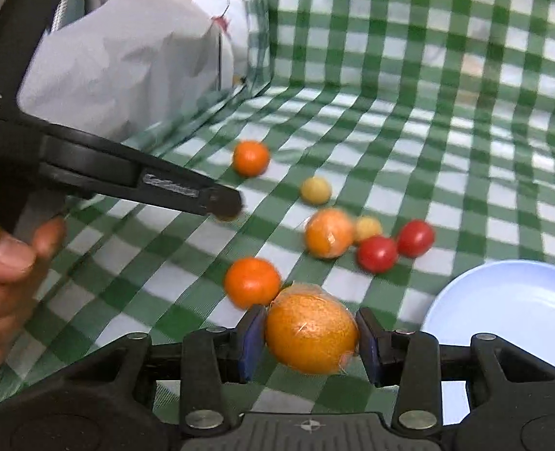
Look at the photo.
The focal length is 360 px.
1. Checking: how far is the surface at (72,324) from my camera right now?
26.2 centimeters
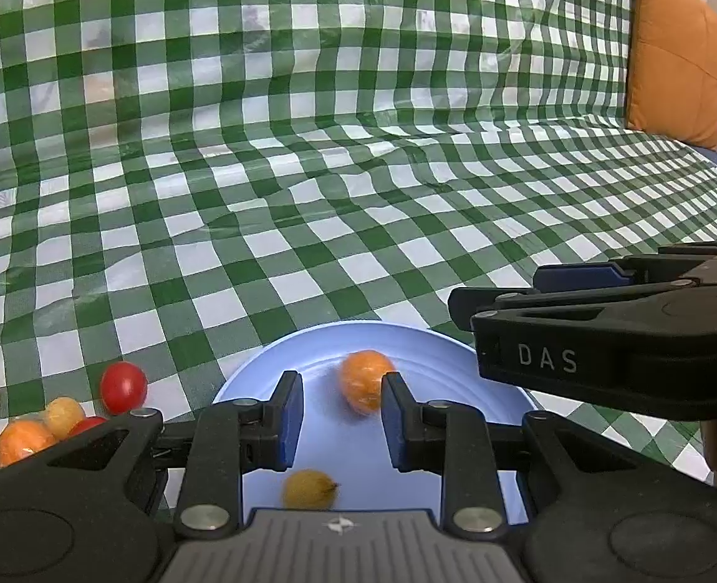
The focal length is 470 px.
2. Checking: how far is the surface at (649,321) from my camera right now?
9.1 centimeters
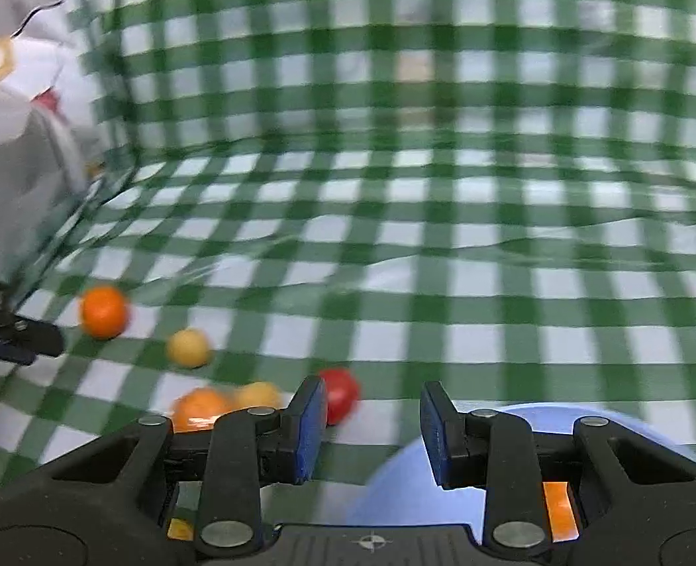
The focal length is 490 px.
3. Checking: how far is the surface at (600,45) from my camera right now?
40.5 centimeters
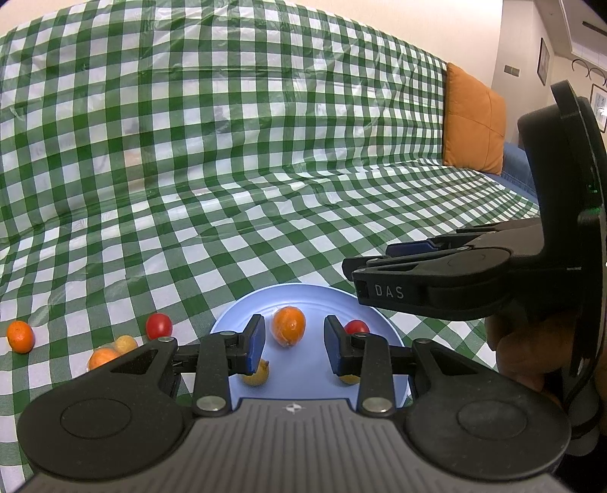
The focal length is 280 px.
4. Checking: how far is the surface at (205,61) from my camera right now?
43.5 centimeters
